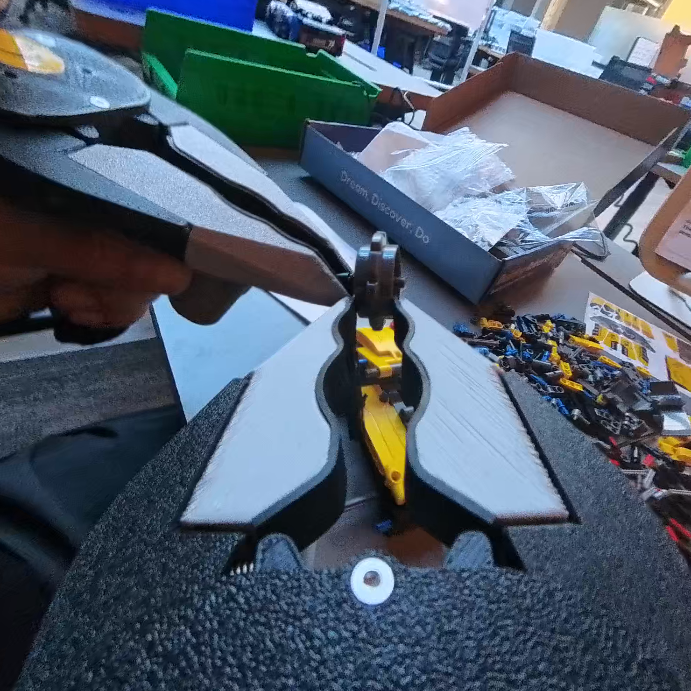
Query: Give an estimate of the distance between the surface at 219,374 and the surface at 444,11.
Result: ~141.2 inches
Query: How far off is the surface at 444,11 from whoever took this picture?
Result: ~105.8 inches
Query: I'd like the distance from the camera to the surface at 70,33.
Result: ~107.8 inches
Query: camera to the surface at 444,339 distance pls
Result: ~4.3 inches
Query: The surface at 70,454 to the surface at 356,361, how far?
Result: ~8.9 inches
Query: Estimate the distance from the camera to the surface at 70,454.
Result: ~11.6 inches
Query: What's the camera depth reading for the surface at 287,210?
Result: ~6.2 inches
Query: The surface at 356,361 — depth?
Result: ~9.4 inches
